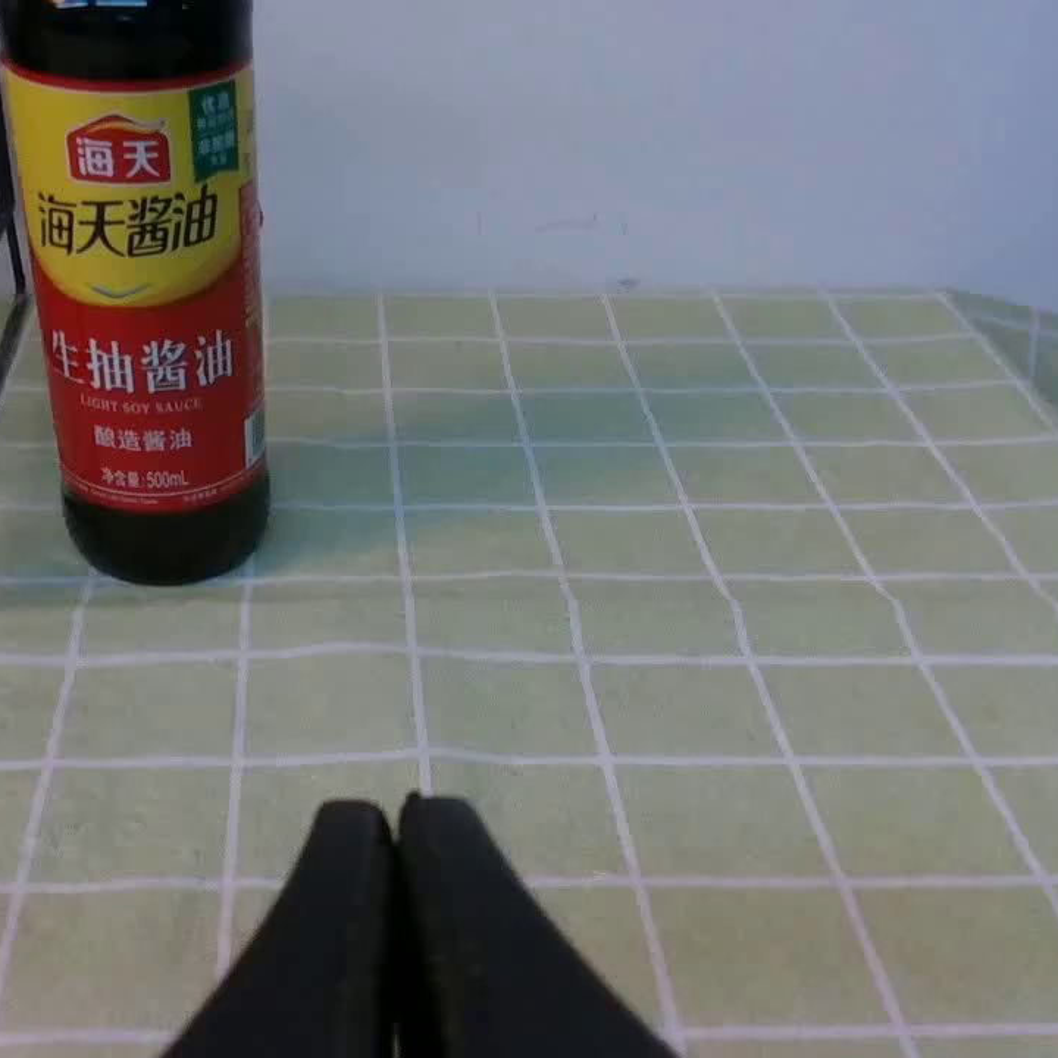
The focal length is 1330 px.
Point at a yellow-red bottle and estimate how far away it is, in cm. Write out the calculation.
Location: (153, 293)
Opposite edges: (36, 295), (259, 286)
Span in pixels = √((259 − 36)² + (295 − 286)²) = 223 px
Actual span ≈ 5.8 cm
Distance from the camera = focal length × actual span / span in pixels = 1330 × 5.8 / 223 = 34.6 cm
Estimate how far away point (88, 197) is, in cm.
31.6
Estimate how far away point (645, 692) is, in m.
0.36
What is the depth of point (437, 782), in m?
0.34
